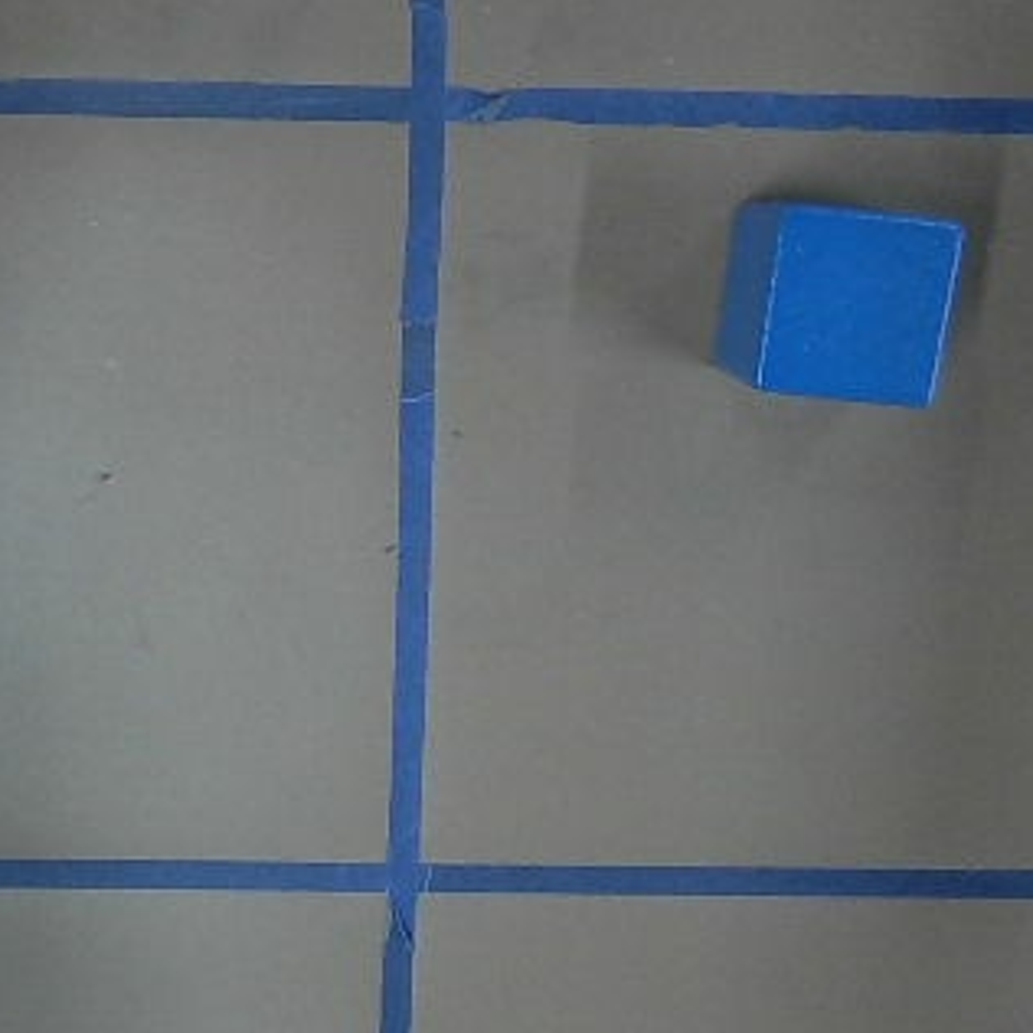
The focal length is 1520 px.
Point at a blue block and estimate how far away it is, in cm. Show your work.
Pixel: (838, 292)
Edges: (727, 290), (950, 316)
Size in pixels = sqrt((950 - 727)^2 + (316 - 290)^2) = 225 px
Physical size: about 6.1 cm
Distance = focal length * physical size / size in pixels = 1520 * 6.1 / 225 = 41.2 cm
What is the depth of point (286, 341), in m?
0.451
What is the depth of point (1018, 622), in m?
0.476
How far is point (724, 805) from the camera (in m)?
0.488
